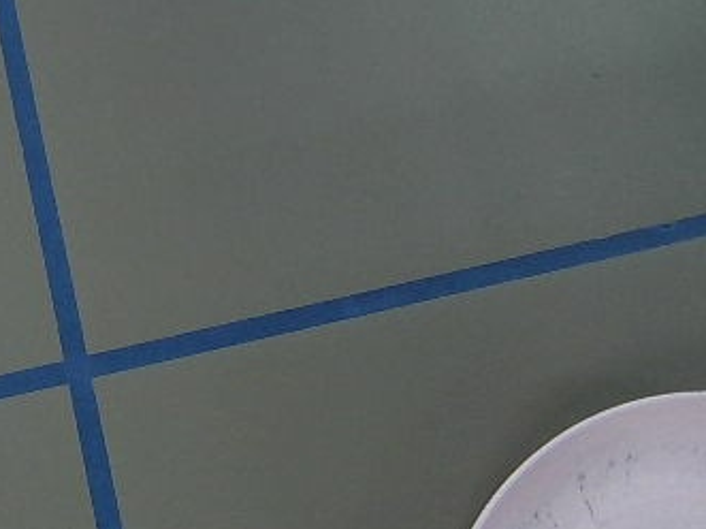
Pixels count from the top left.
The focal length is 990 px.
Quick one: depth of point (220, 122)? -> 443 millimeters
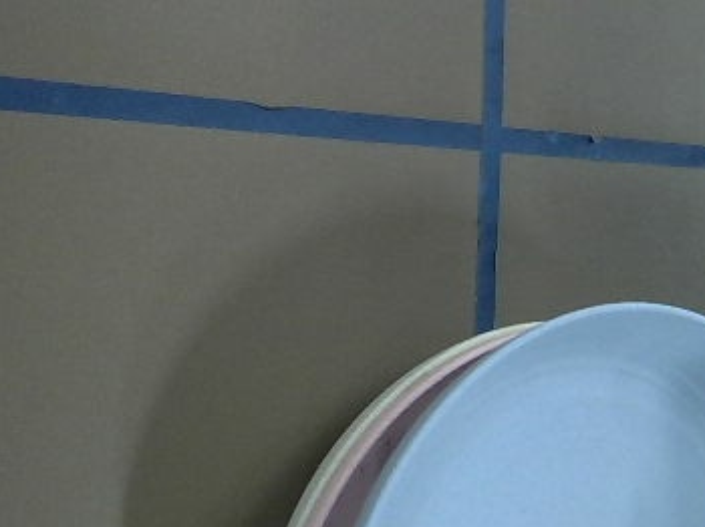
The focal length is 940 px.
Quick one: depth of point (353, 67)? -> 332 millimeters
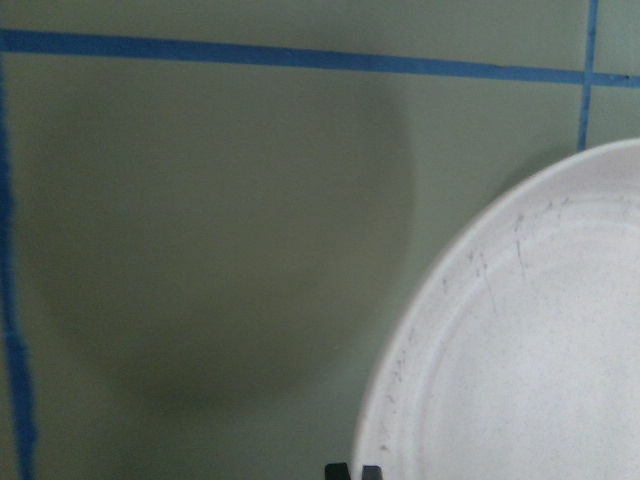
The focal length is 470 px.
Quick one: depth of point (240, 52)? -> 249 millimeters
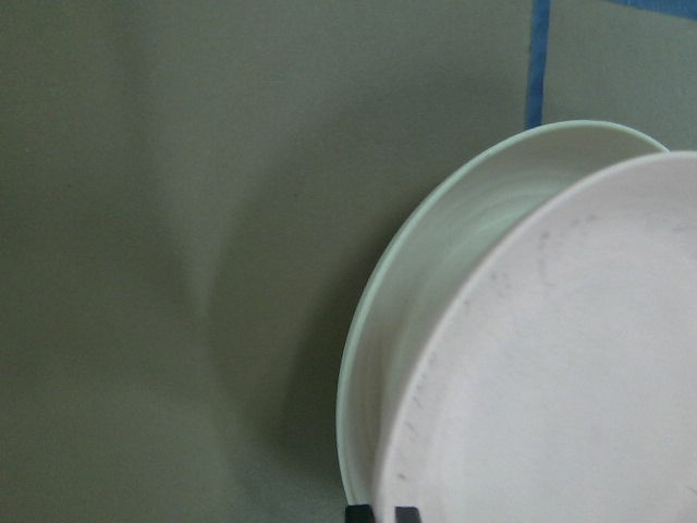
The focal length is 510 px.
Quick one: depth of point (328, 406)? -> 212 millimeters
